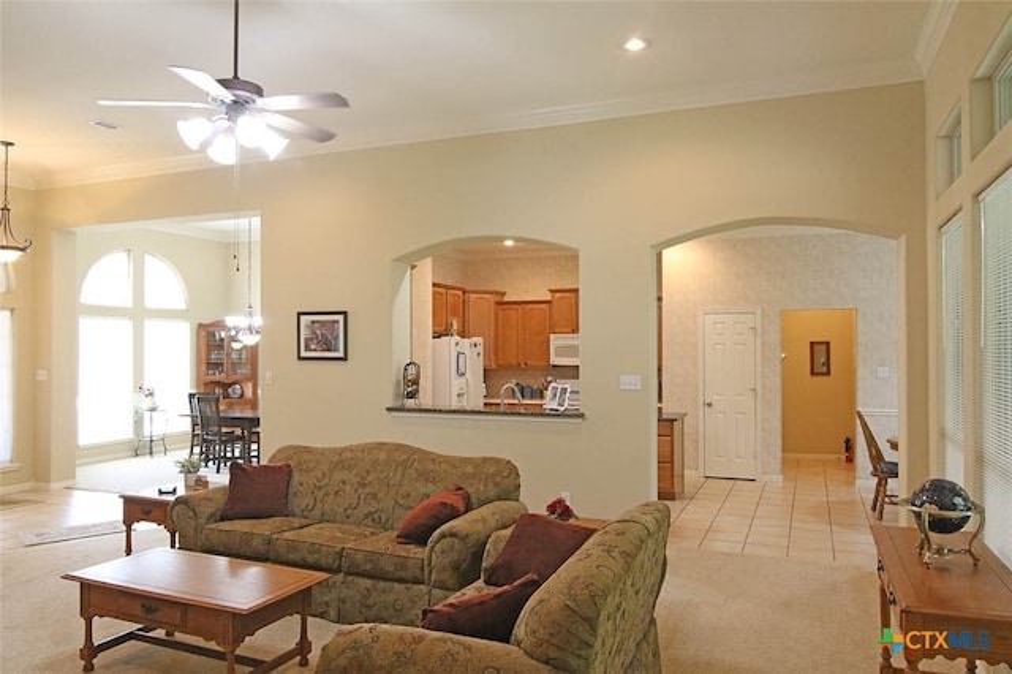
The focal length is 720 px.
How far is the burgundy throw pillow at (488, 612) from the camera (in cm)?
239.1
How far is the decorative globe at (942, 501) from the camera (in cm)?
271.1
